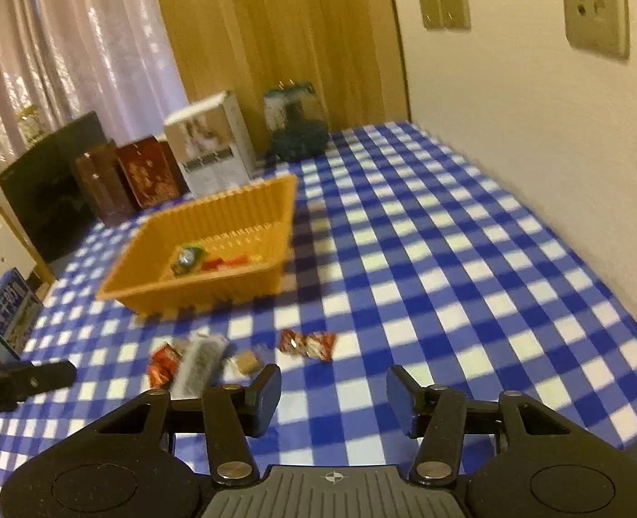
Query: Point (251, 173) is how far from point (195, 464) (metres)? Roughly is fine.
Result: 0.59 metres
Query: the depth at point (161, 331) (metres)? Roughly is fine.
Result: 0.40 metres
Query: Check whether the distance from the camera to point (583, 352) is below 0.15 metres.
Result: No
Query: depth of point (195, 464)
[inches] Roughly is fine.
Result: 10 inches
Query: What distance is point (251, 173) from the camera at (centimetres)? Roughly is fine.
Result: 71 centimetres
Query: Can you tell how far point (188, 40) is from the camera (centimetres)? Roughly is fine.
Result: 61 centimetres
